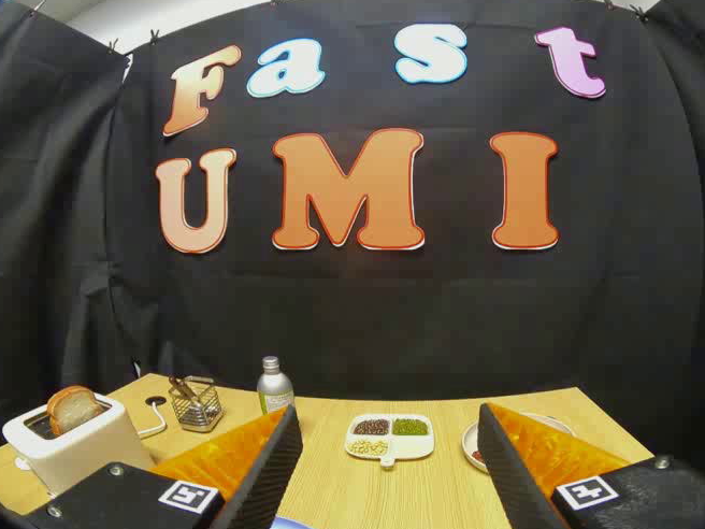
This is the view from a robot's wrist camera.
Measured from the camera, the metal bottle at 276,386 is 0.55 m away.
Measured from the camera, the spot at 671,210 is 0.62 m away.
Measured from the camera, the spot at 247,68 is 0.87 m away.
Measured from the camera, the spot at 386,137 is 0.77 m away.
Measured from the camera, the spot at 148,160 is 0.99 m away.
